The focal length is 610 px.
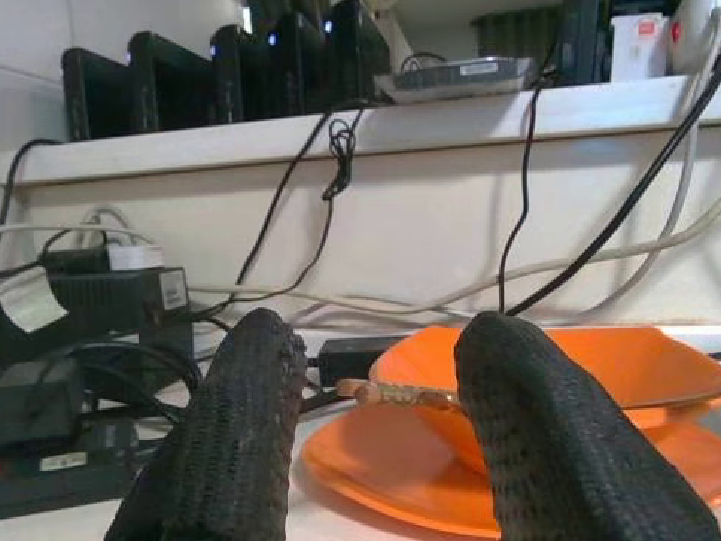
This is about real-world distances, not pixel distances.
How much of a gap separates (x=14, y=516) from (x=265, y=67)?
1.618 feet

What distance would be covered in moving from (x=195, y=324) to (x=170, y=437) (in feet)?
1.84

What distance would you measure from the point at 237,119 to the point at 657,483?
2.098 ft

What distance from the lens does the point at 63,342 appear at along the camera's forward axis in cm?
51.8

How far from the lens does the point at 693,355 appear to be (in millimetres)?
349

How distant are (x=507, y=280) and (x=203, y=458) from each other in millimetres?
490

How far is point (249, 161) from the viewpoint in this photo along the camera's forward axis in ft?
1.94

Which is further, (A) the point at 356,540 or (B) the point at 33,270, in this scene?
(B) the point at 33,270

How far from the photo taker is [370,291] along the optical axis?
0.59 metres

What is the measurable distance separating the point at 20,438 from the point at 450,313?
362 mm

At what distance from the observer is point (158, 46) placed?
0.66 meters

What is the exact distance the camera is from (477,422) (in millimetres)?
95

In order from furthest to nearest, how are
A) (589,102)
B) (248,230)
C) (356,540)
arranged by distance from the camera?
(248,230) > (589,102) > (356,540)

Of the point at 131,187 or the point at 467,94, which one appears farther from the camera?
the point at 131,187

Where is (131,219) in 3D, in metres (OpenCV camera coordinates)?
(-0.252, -0.055, 0.655)

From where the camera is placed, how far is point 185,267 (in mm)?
640

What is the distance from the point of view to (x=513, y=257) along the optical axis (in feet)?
1.82

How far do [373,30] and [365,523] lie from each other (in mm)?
516

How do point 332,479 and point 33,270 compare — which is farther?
point 33,270

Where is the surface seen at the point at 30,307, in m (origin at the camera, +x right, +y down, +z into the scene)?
(-0.283, 0.032, 0.500)

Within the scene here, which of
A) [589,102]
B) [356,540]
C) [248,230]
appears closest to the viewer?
[356,540]

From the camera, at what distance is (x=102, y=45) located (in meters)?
0.83

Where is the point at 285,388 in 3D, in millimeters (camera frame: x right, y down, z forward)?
(-11, 16, 82)
